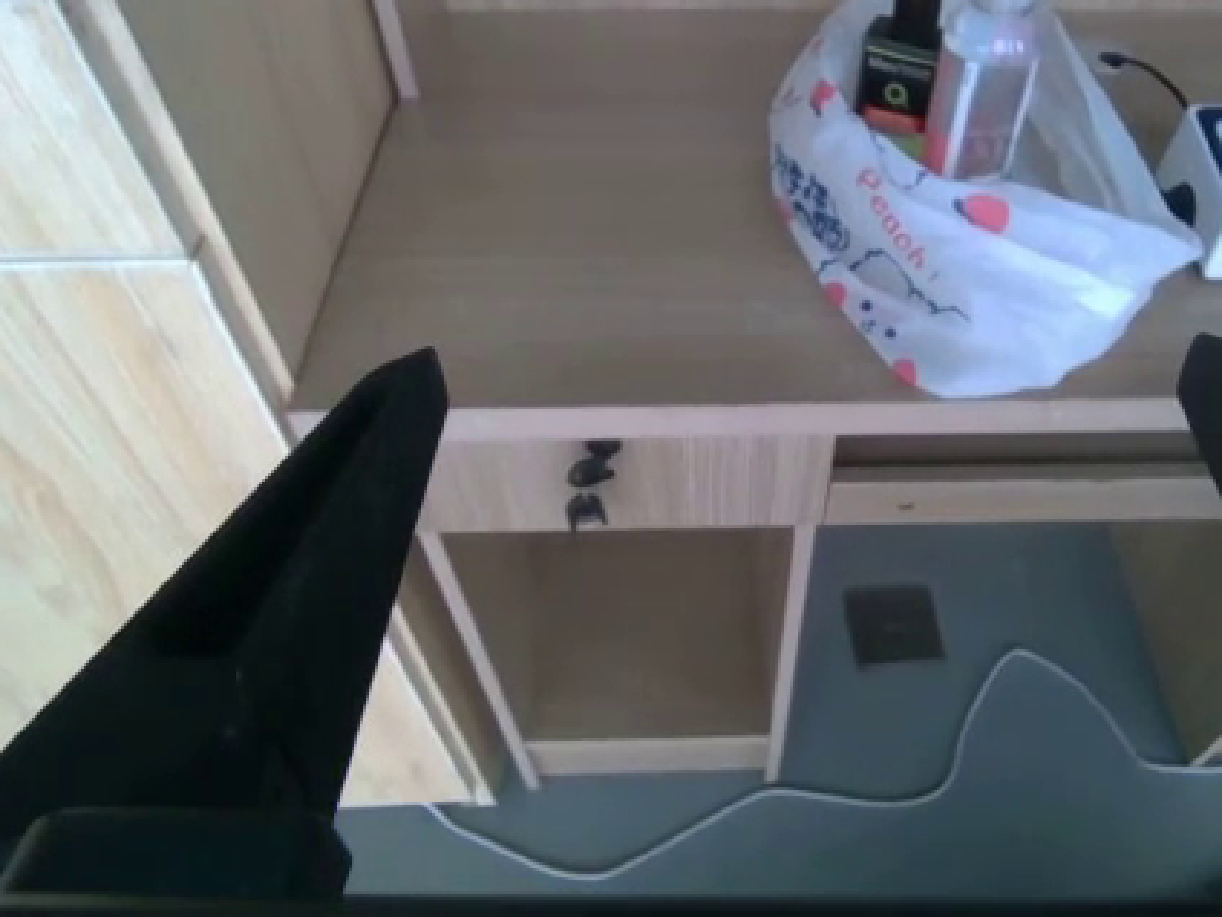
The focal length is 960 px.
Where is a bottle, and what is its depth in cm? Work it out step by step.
Location: (987, 56)
Opposite edges: (940, 52), (1036, 70)
Size in the image = √((1036 − 940)² + (70 − 52)²) = 98 px
True size ≈ 5.1 cm
Depth = focal length × true size ÷ size in the image = 960 × 5.1 ÷ 98 = 50.0 cm
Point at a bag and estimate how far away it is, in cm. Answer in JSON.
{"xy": [992, 278], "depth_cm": 48.8}
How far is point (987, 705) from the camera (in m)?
1.091
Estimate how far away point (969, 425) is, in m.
0.533
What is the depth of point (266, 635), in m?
0.085
